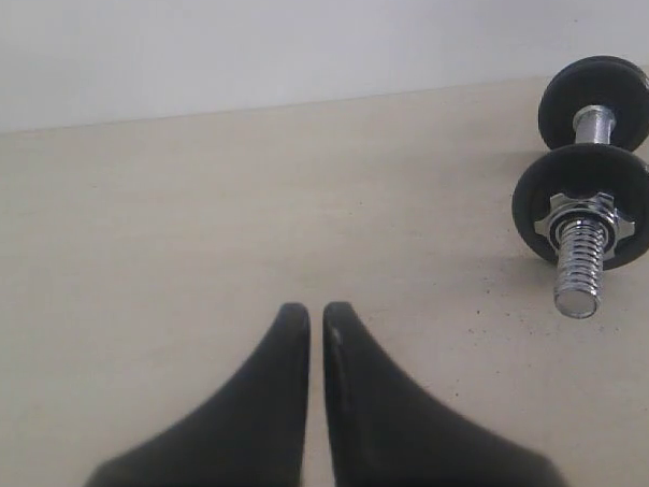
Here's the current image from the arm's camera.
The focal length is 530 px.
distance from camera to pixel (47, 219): 491 mm.
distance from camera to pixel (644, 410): 301 mm.
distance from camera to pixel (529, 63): 651 mm.
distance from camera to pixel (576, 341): 341 mm.
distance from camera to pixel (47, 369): 353 mm.
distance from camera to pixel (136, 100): 631 mm.
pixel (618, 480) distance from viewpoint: 272 mm.
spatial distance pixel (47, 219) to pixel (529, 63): 570 mm.
